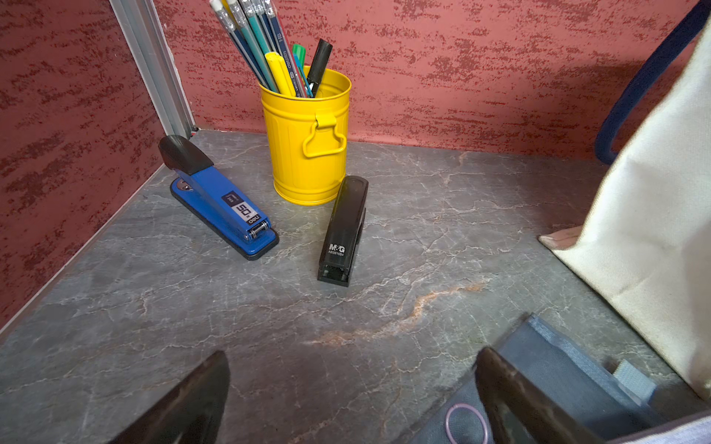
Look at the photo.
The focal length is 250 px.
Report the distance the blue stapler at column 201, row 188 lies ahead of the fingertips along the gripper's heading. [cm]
Approx. 15.7cm.

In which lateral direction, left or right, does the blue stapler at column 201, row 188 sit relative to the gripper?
I'm going with left.

